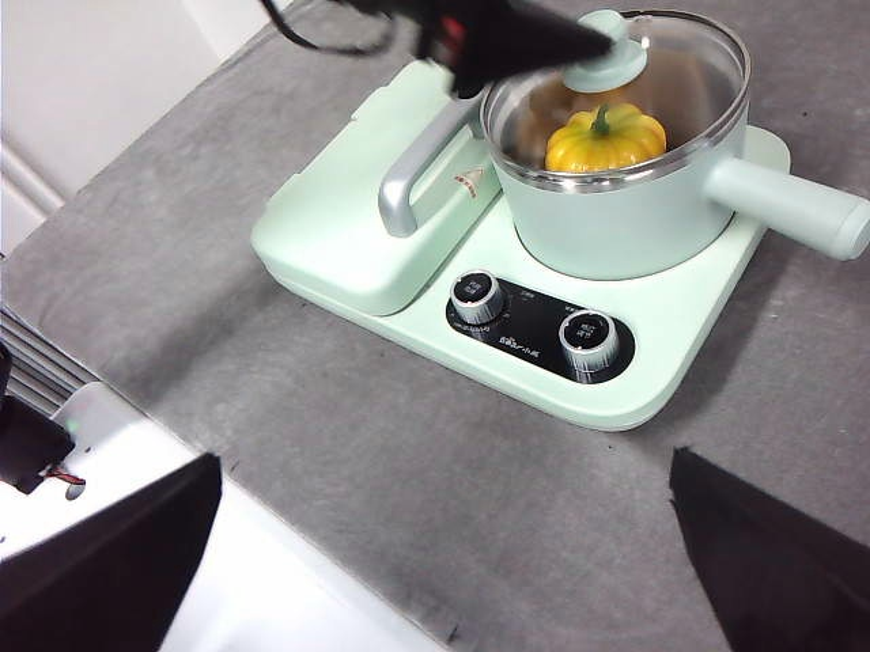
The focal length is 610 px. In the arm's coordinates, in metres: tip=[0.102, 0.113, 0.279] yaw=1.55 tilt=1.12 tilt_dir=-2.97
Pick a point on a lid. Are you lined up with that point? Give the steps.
Lid: at (674, 64)
Spot straight below the gripper: below the image
Error right in the image ≈ 0.107 m
Error up in the image ≈ 0.325 m
Image right, in the arm's axes = (cos(yaw), sin(yaw)) = (cos(1.55), sin(1.55)) = (0.021, 1.000)
Image up, in the arm's axes = (-sin(yaw), cos(yaw)) = (-1.000, 0.021)
Move = error right × image right + error up × image up = 0.107 × (0.021, 1.000) + 0.325 × (-1.000, 0.021) = (-0.323, 0.114) m
Target = tip + move = (0.102, 0.113) + (-0.323, 0.114) = (-0.221, 0.227) m
Distance to move = √((-0.323)² + 0.114²) = 0.343 m
Lined up (within 0.02 m)? 0.343 ≥ 0.02, so no
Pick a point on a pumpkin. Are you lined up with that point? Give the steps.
Pumpkin: at (608, 136)
Spot straight below the gripper: below the image
Error right in the image ≈ 0.058 m
Error up in the image ≈ 0.298 m
Image right, in the arm's axes = (cos(yaw), sin(yaw)) = (cos(1.55), sin(1.55)) = (0.021, 1.000)
Image up, in the arm's axes = (-sin(yaw), cos(yaw)) = (-1.000, 0.021)
Move = error right × image right + error up × image up = 0.058 × (0.021, 1.000) + 0.298 × (-1.000, 0.021) = (-0.297, 0.064) m
Target = tip + move = (0.102, 0.113) + (-0.297, 0.064) = (-0.195, 0.177) m
Distance to move = √((-0.297)² + 0.064²) = 0.304 m
Lined up (within 0.02 m)? 0.304 ≥ 0.02, so no
